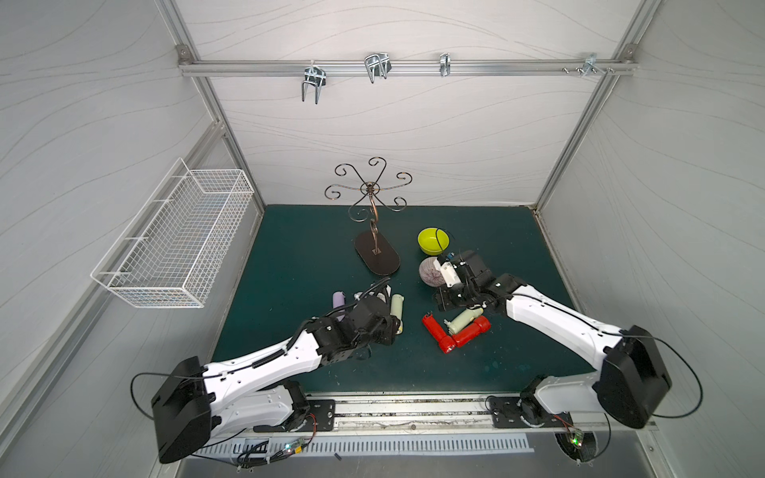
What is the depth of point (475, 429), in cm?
73.6
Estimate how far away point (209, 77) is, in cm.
86.0
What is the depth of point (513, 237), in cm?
114.9
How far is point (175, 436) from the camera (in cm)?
40.5
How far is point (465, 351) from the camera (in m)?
0.854
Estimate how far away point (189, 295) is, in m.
0.564
